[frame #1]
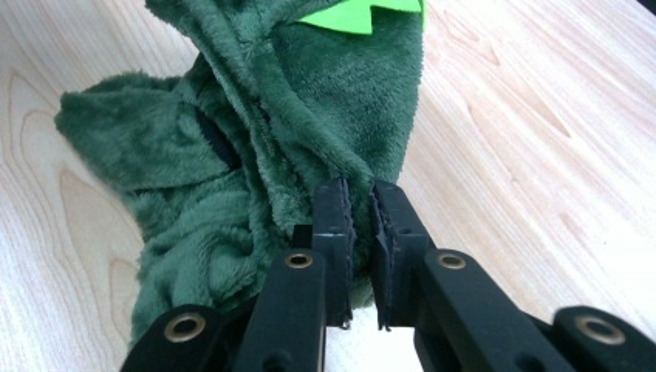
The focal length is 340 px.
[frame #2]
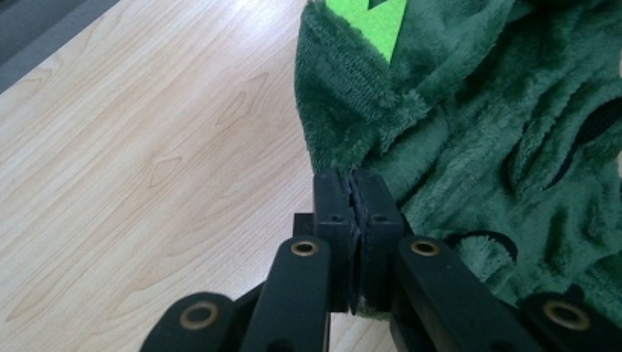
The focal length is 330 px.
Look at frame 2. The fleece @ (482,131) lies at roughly 14.0cm from the camera.
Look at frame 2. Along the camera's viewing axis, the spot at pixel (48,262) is 23.3cm out.
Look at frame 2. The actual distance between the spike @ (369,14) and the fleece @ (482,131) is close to 7.2cm.
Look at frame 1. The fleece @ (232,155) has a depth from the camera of 16.5cm.
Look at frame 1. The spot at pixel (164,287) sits 11.1cm from the camera.
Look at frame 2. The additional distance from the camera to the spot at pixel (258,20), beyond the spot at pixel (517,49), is 16.4cm.
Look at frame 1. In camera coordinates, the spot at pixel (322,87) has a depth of 9.6cm.
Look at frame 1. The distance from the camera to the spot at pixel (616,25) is 29.1cm.
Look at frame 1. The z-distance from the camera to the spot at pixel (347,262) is 7.5cm.
